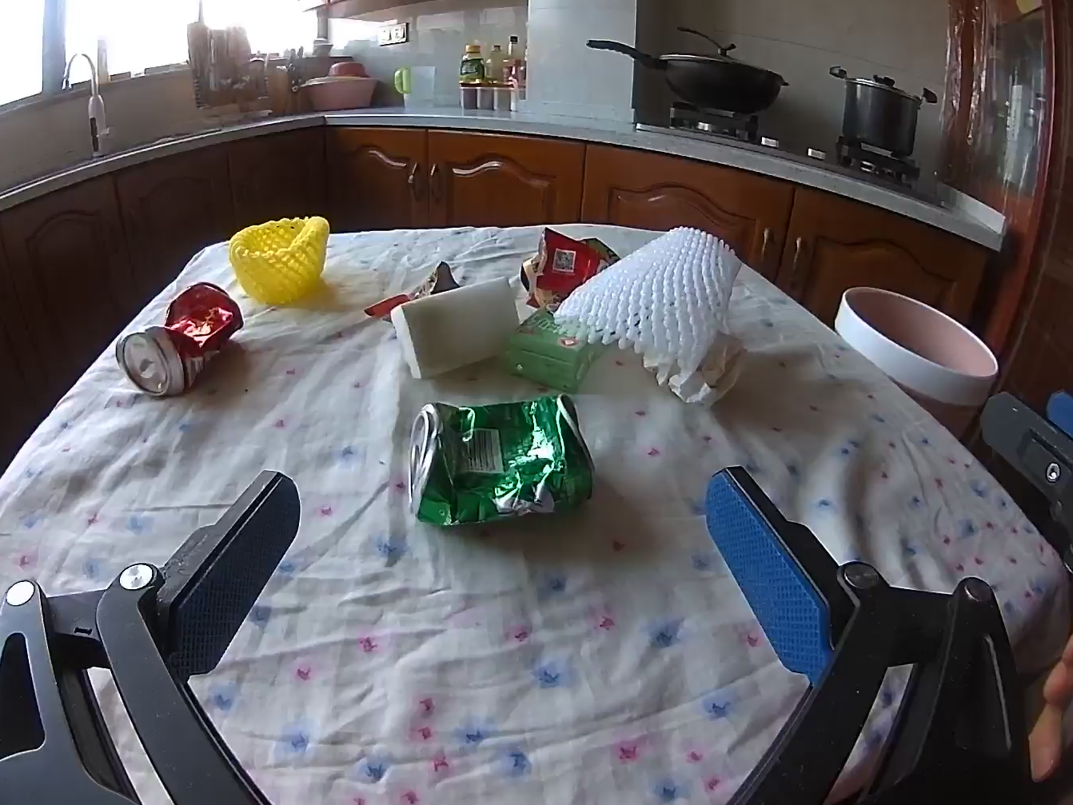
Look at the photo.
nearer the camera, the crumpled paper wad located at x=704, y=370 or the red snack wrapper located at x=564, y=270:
The crumpled paper wad
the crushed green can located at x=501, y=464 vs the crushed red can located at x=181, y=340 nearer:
The crushed green can
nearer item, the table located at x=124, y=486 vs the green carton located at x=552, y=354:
The table
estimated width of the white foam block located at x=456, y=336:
5.0 centimetres
